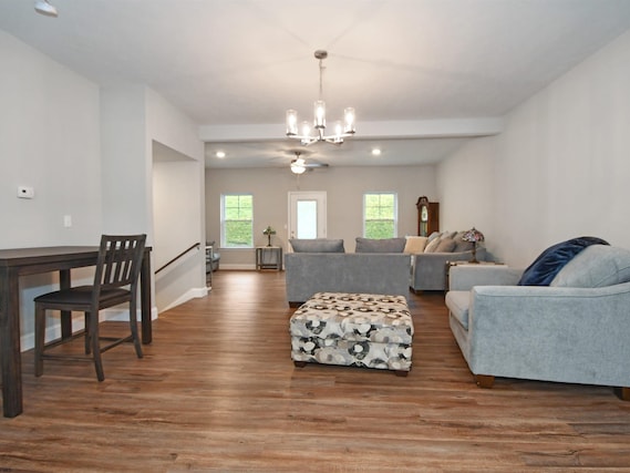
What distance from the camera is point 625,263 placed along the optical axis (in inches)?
74.4

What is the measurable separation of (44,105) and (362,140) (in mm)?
3857

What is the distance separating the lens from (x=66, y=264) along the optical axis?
7.33 ft

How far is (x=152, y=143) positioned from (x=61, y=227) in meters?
1.27

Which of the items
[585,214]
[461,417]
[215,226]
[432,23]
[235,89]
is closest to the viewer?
[461,417]

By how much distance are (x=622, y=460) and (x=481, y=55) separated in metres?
2.96

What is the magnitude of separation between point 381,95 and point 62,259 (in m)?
3.41

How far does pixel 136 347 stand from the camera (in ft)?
8.50

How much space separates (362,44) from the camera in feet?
8.83

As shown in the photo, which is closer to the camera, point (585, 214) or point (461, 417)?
point (461, 417)

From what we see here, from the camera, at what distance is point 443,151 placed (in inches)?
259

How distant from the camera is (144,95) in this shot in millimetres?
3514

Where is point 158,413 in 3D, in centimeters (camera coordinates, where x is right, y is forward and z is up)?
(-87, 183, -99)

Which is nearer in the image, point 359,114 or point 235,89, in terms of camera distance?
point 235,89

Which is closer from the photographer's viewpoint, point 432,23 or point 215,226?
point 432,23

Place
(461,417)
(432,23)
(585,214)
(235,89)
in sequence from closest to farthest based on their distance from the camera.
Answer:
(461,417)
(432,23)
(585,214)
(235,89)

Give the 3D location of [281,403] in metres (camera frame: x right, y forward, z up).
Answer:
(-0.19, 1.92, -0.99)

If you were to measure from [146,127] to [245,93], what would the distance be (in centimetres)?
113

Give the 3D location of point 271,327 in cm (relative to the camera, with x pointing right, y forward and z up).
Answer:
(-45, 341, -95)

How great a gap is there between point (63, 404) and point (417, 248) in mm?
5706

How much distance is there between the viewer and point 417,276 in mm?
4833

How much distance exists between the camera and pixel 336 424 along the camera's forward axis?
1.72 m

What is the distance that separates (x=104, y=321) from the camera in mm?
3673
